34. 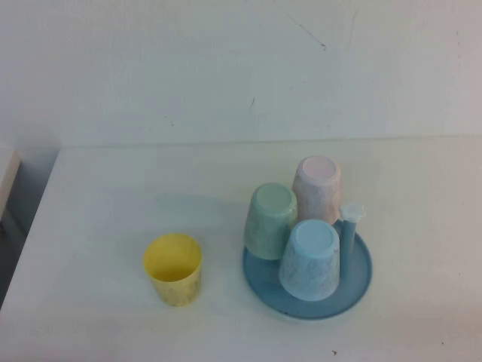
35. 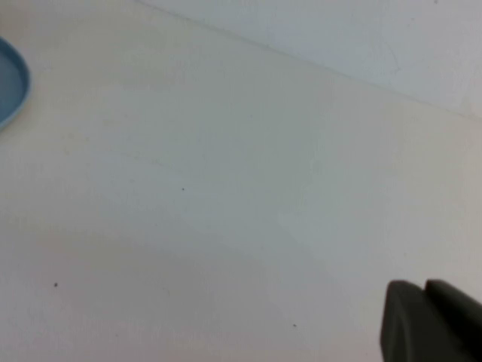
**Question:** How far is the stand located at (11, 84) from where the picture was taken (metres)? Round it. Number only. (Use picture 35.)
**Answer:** 0.34

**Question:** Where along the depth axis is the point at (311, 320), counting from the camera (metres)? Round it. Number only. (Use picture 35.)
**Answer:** 0.28

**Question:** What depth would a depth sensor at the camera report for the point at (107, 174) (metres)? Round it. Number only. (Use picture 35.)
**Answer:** 0.31

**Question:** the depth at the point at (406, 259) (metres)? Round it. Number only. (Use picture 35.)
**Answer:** 0.35

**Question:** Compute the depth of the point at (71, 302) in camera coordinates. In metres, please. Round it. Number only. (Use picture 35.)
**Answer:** 0.24

